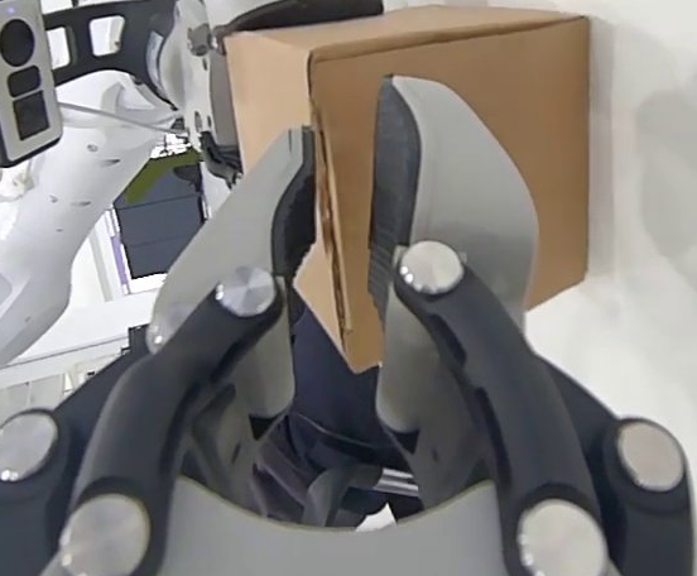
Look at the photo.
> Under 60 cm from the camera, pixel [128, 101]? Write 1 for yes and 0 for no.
1
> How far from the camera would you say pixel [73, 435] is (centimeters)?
7.8
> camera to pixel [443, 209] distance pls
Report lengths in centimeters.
9.7
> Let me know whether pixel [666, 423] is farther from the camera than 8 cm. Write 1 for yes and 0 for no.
1
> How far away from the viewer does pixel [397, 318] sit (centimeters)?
8.9
